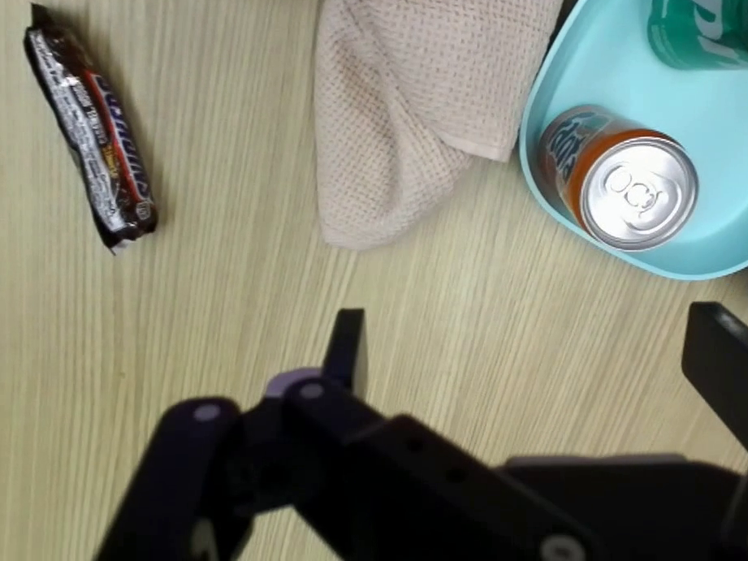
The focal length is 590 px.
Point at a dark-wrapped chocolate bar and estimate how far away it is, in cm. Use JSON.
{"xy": [75, 87], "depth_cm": 32.4}
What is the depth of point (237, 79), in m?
0.350
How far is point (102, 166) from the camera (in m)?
0.345
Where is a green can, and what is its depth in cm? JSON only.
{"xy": [728, 22], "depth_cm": 25.6}
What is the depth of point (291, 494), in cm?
10.7
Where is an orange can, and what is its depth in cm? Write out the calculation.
Pixel: (616, 168)
Opposite edges: (591, 234), (638, 123)
Size in the image = sqrt((638 - 591)^2 + (234 - 123)^2) = 121 px
Physical size ≈ 5.4 cm
Distance from the camera = focal length * physical size / size in the image = 590 * 5.4 / 121 = 26.3 cm
